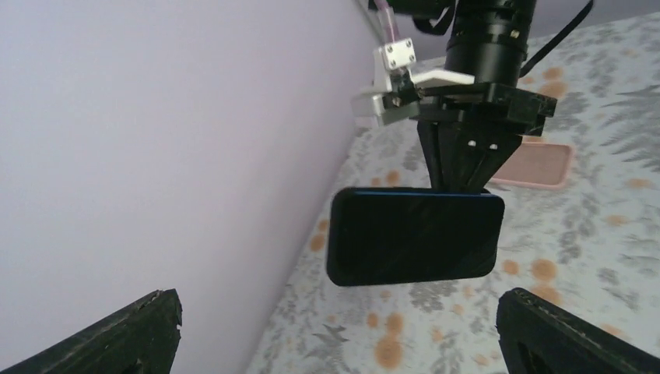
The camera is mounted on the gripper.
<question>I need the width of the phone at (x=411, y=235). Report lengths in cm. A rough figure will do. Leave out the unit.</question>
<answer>8</answer>
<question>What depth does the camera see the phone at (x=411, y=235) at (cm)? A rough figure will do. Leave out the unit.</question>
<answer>26</answer>
